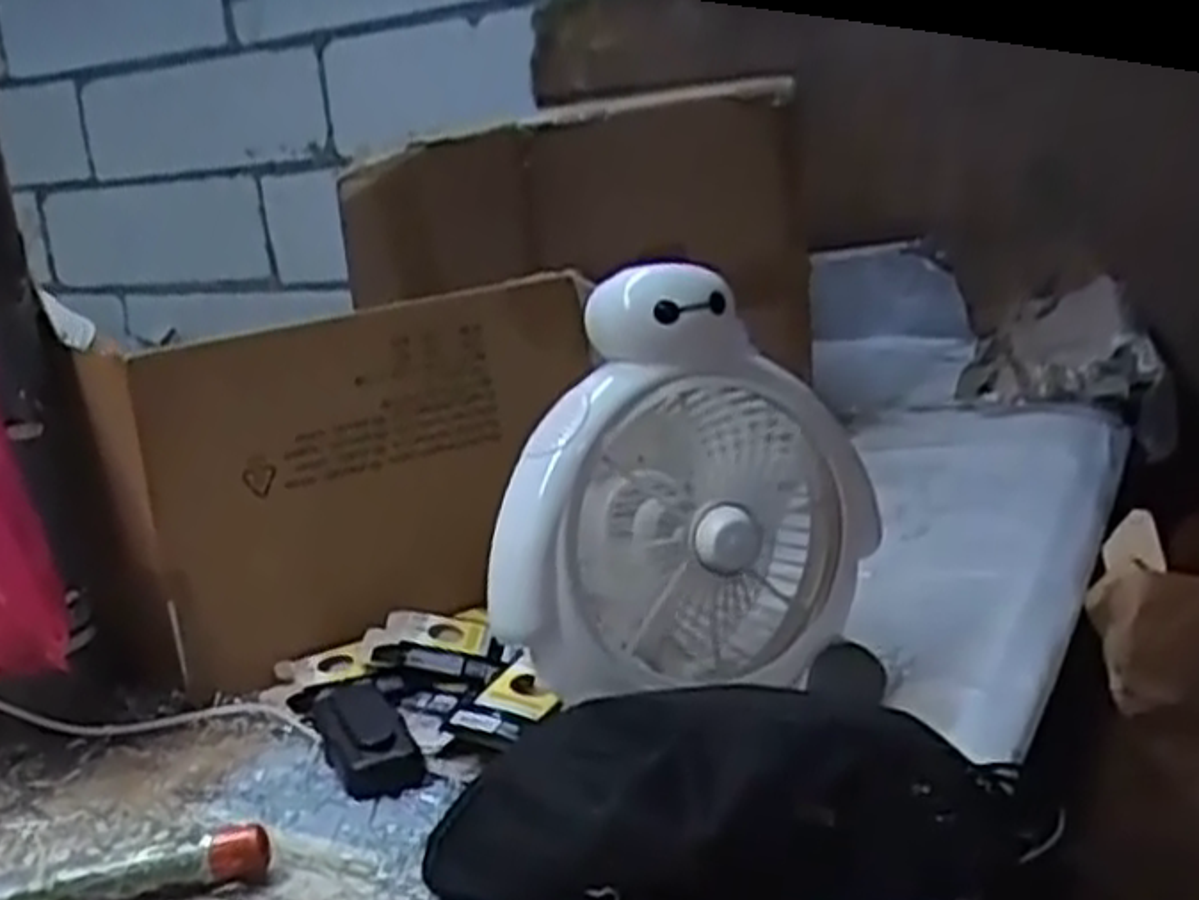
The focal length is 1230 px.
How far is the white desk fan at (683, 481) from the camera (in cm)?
73.6
